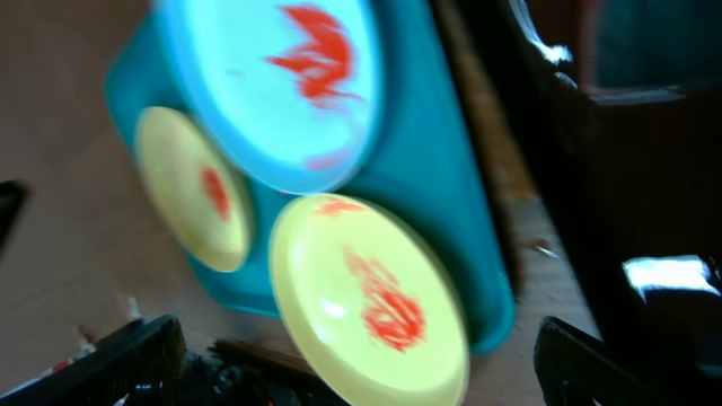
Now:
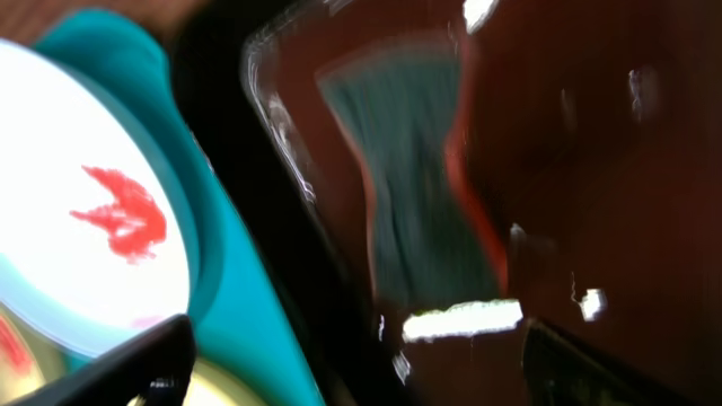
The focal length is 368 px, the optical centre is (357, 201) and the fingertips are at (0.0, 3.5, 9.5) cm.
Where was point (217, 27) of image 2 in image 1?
out of view
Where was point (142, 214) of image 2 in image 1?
[332, 51]
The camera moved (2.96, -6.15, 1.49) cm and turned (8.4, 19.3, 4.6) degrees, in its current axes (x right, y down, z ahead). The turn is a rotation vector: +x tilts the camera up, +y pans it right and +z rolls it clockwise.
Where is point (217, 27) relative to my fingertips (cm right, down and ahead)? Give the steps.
Same point in image 1: out of view, so can't triangulate
Depth by eye ≈ 12.6 cm
Right of the camera = (x − centre x) × depth ÷ focal length = (217 − 357) × 12.6 ÷ 368 = -4.8 cm
Down from the camera = (y − centre y) × depth ÷ focal length = (27 − 201) × 12.6 ÷ 368 = -6.0 cm
Offset = (right, down, depth) − fingertips = (-4.8, -6.0, 12.6) − (0.0, 3.5, 9.5) = (-4.8, -9.5, 3.1) cm
Would the fingertips close on that exact spot? no
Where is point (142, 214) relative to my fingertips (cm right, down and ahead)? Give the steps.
Same point in image 1: (332, 51)
Lens distortion: small
With the camera's turn undone = (332, 51) rotated by (-8.4, -19.3, -4.6) degrees = (193, 109)
Shift in y = 109 − 214 = -105 px
Pixels from centre = 109 − 201 = -92 px
Depth = (focal length × move down − pixels from centre × move ahead) ÷ shift = (368 × (-6.15) − (-92) × 1.49) ÷ (-105) = (-2263.2 − (-137.08)) ÷ (-105) = -2126.12 ÷ (-105) = 20.2 cm
Right of the camera = (x − centre x) × depth ÷ focal length = (142 − 357) × 20.2 ÷ 368 = -11.8 cm
Down from the camera = (y − centre y) × depth ÷ focal length = (214 − 201) × 20.2 ÷ 368 = 0.7 cm
Offset = (right, down, depth) − fingertips = (-11.8, 0.7, 20.2) − (0.0, 3.5, 9.5) = (-11.8, -2.8, 10.7) cm
Would the fingertips close on that exact spot? no
